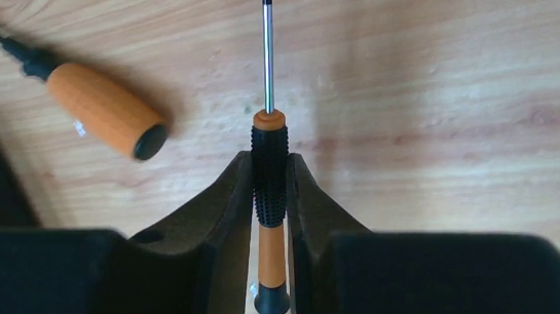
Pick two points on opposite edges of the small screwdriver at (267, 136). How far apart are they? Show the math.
Physical size ≈ 1.2 cm
Endpoints: (252, 136), (287, 136)
Size in the image = 287 − 252 = 35 px
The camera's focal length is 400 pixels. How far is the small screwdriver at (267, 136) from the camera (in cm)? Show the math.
Depth = focal length × physical size / size in the image = 400 × 1.2 / 35 = 13.7 cm
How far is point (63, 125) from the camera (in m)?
0.23
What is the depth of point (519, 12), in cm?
14.7
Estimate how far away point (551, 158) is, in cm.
15.6
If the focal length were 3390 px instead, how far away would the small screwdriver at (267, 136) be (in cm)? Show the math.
Depth = focal length × physical size / size in the image = 3390 × 1.2 / 35 = 116.2 cm
